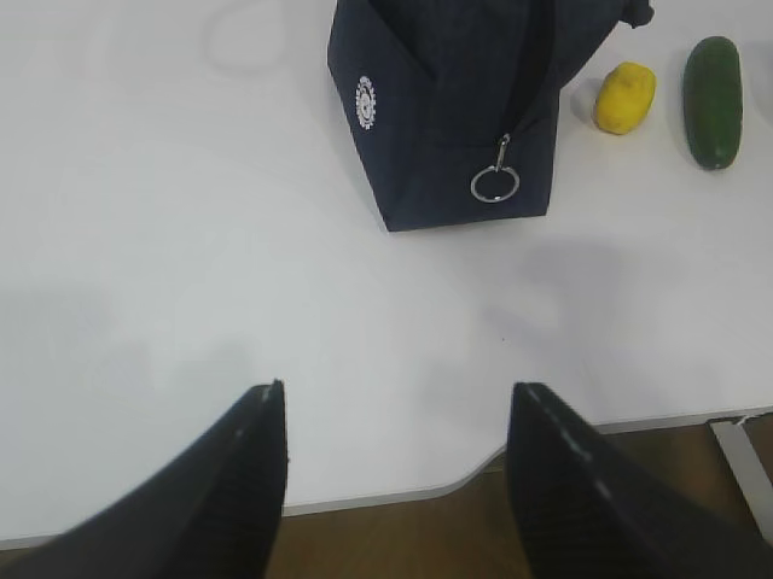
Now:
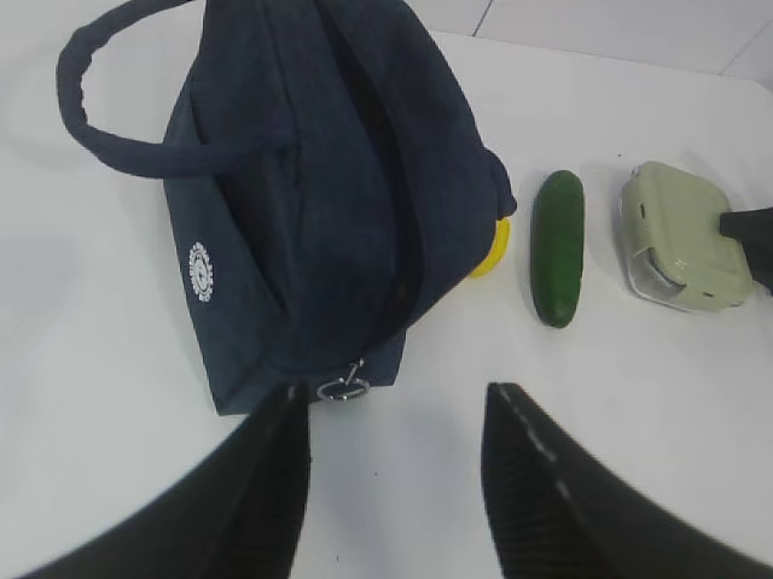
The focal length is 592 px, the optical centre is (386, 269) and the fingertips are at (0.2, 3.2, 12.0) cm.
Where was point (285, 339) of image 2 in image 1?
[435, 102]
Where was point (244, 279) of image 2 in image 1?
[400, 74]
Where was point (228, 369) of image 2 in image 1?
[392, 175]
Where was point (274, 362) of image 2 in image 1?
[428, 135]
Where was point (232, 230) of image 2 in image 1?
[386, 36]
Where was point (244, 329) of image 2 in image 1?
[403, 124]
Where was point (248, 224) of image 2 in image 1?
[398, 22]
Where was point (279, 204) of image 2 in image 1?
out of view
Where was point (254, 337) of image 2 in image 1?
[411, 123]
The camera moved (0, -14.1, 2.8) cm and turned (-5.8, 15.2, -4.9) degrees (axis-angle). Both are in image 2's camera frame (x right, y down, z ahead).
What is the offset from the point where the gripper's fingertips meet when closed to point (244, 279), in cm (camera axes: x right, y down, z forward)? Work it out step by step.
Same point in image 1: (400, 74)
Lens distortion: small
Without the rotation = (400, 74) rotated by (5.8, -15.2, 4.9) degrees = (258, -6)
Shift in y = -6 - 279 = -285 px
Pixels from centre = -6 - 269 = -275 px
Depth = (focal length * move down - pixels from centre * move ahead) / shift = (592 * (-14.1) - (-275) * 2.8) / (-285) = (-8347.2 - (-770)) / (-285) = -7577.2 / (-285) = 26.6 cm
Right of the camera = (x - centre x) * depth / focal length = (244 - 386) * 26.6 / 592 = -6.4 cm
Down from the camera = (y - centre y) * depth / focal length = (279 - 269) * 26.6 / 592 = 0.4 cm
From the fingertips = (right, down, depth) - fingertips = (-6.4, 0.4, 26.6) - (0.2, 3.2, 12.0) = (-6.6, -2.8, 14.6) cm
Between the fingers? no
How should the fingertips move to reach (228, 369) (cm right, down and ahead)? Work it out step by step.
Same point in image 1: (392, 175)
Lens distortion: small
Without the rotation = (392, 175) rotated by (5.8, -15.2, 4.9) degrees = (241, 102)
Shift in y = 102 - 369 = -267 px
Pixels from centre = 102 - 269 = -167 px
Depth = (focal length * move down - pixels from centre * move ahead) / shift = (592 * (-14.1) - (-167) * 2.8) / (-267) = (-8347.2 - (-467.6)) / (-267) = -7879.6 / (-267) = 29.5 cm
Right of the camera = (x - centre x) * depth / focal length = (228 - 386) * 29.5 / 592 = -7.9 cm
Down from the camera = (y - centre y) * depth / focal length = (369 - 269) * 29.5 / 592 = 5.0 cm
From the fingertips = (right, down, depth) - fingertips = (-7.9, 5.0, 29.5) - (0.2, 3.2, 12.0) = (-8.1, 1.8, 17.5) cm
Between the fingers? no
